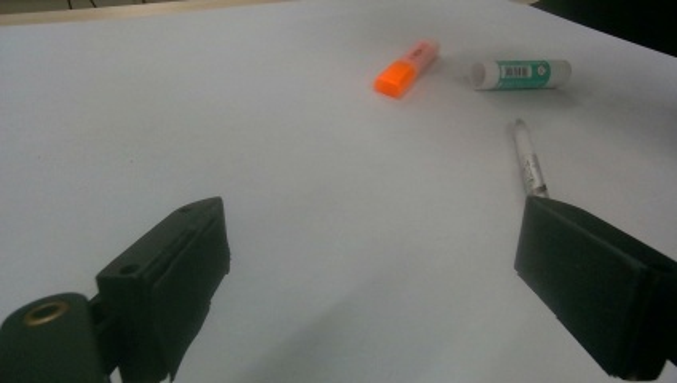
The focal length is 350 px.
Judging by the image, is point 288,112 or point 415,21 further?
point 415,21

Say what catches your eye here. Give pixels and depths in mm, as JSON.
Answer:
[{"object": "highlighter", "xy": [407, 67], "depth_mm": 307}]

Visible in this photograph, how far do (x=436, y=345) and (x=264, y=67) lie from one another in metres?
0.258

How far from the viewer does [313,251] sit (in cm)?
17.5

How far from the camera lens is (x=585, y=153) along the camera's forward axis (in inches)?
10.48

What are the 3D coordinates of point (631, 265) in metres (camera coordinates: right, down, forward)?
(0.053, 0.013, 0.062)

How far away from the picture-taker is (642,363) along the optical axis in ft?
0.207

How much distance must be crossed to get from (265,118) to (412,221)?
5.05 inches

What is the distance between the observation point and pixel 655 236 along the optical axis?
0.210 metres

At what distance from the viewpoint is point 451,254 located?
0.183 meters

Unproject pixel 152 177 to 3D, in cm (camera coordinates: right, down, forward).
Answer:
(-10.6, -0.8, 19.6)

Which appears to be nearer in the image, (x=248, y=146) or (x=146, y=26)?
(x=248, y=146)

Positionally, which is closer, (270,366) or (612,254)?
(612,254)

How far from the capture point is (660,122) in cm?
31.7

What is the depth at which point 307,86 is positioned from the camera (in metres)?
0.289

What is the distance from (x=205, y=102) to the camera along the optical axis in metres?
0.255

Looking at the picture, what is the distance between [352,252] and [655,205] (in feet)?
0.707

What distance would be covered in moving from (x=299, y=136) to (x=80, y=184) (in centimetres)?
12.9
